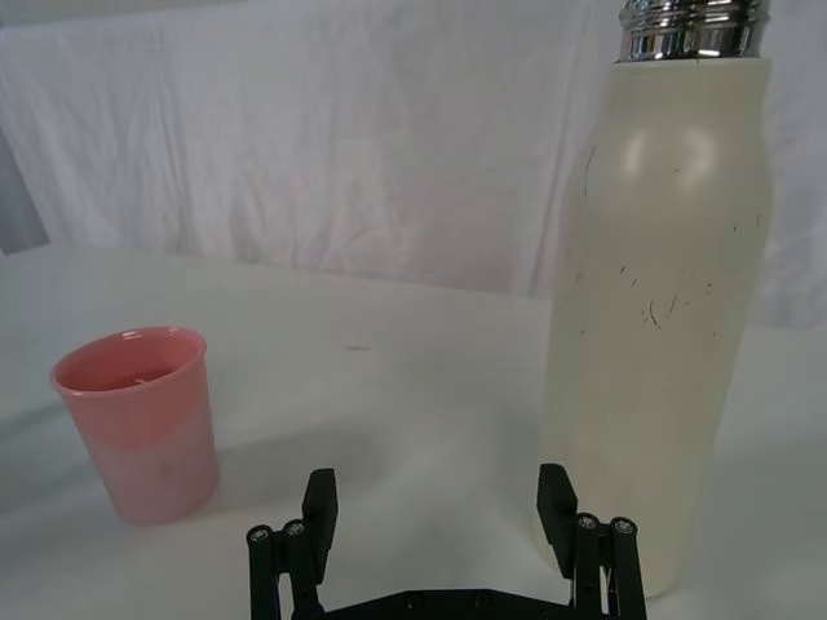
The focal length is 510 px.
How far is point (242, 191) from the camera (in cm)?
70.1
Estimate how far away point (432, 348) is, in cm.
43.0
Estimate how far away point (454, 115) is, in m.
0.551
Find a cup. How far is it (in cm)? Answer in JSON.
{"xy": [136, 393], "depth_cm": 22.0}
